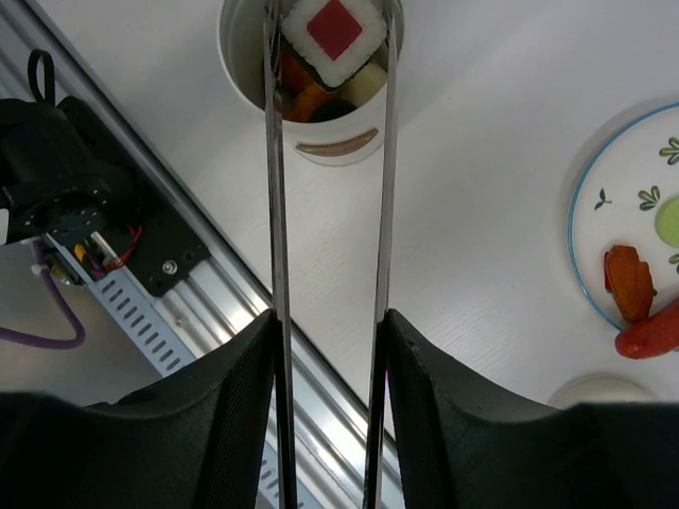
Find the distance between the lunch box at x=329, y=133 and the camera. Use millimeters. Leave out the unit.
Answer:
238
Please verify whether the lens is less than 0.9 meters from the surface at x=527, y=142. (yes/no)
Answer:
Yes
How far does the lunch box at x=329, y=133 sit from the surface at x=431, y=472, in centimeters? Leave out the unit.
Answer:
19.8
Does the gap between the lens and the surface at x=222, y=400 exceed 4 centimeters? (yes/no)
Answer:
Yes
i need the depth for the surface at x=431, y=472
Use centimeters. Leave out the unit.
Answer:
7.7
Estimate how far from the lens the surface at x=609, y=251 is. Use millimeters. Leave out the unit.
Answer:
349
